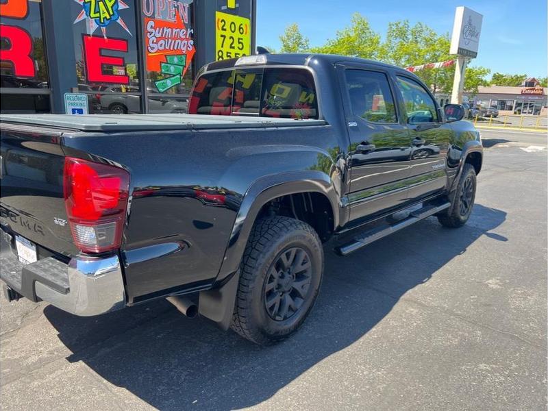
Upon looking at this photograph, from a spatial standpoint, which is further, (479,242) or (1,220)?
(479,242)

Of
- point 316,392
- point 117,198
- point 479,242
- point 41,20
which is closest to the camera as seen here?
point 117,198

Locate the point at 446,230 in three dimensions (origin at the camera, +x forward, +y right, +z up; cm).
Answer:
(566, 229, -33)

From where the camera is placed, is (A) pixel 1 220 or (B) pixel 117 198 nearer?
(B) pixel 117 198

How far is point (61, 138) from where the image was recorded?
75.7 inches

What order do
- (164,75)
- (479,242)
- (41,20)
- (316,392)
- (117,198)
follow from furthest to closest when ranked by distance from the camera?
(164,75) > (41,20) > (479,242) > (316,392) > (117,198)

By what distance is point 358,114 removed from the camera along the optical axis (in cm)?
353

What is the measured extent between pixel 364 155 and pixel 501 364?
1775mm

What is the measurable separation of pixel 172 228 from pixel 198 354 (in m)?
1.07

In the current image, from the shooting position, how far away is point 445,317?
3.34m

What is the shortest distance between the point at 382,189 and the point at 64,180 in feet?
8.89

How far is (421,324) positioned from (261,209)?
1.51m

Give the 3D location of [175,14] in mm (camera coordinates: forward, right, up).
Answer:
(8336, -1941, 3741)

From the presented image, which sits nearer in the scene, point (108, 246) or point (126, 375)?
point (108, 246)

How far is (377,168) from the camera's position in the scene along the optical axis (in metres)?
3.69

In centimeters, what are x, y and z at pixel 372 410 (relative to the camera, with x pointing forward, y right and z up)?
(232, 54, -112)

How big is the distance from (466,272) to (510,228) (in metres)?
2.16

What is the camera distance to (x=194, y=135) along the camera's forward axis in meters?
2.24

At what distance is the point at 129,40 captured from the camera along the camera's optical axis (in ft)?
25.3

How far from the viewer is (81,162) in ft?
6.28

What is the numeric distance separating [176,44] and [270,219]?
6870mm

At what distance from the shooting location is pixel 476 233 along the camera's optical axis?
557 cm

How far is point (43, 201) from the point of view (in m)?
2.20
